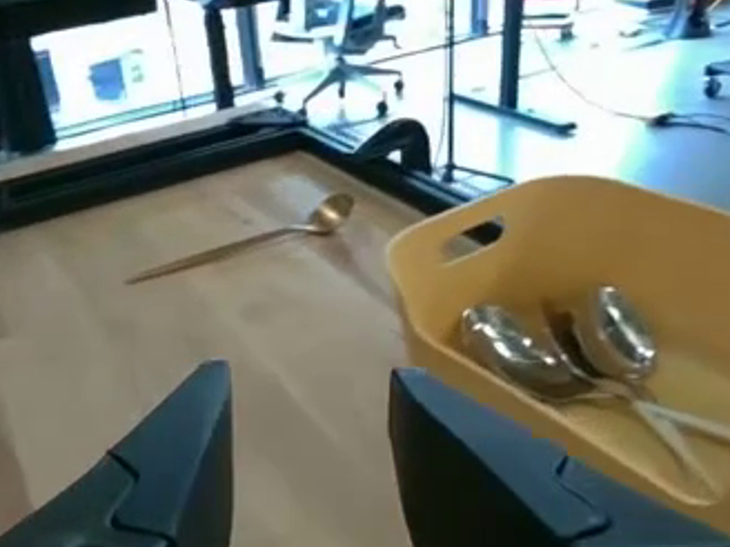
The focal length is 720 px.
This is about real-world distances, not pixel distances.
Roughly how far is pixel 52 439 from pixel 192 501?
31.9 centimetres

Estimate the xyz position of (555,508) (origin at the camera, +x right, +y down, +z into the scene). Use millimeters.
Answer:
(17, 21, 68)

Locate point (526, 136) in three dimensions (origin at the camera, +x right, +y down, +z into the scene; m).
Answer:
(0.662, -0.578, 3.172)

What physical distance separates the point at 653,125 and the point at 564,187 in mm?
3030

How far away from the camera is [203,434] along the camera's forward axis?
0.077 m

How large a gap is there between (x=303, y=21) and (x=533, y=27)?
1334 mm

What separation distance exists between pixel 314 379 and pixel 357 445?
5.5cm

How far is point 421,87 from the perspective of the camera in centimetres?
370.2

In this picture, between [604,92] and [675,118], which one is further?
[604,92]

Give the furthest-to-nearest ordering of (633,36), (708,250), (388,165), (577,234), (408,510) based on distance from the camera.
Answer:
(633,36)
(388,165)
(577,234)
(708,250)
(408,510)

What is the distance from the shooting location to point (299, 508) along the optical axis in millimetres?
305

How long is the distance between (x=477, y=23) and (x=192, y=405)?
4.055m

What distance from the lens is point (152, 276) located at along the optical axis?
0.487 m

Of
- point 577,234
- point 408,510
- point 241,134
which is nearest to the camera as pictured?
point 408,510

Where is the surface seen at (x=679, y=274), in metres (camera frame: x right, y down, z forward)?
(0.149, 0.000, 0.372)

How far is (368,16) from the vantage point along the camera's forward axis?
3499 mm

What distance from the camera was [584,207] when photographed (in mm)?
396

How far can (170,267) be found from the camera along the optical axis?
49.3 centimetres

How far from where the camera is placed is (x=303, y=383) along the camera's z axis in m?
0.380

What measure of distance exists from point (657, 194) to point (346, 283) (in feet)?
0.612

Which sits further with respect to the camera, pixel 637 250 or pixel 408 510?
pixel 637 250

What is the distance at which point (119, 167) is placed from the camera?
2.080ft

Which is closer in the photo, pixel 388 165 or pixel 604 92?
pixel 388 165
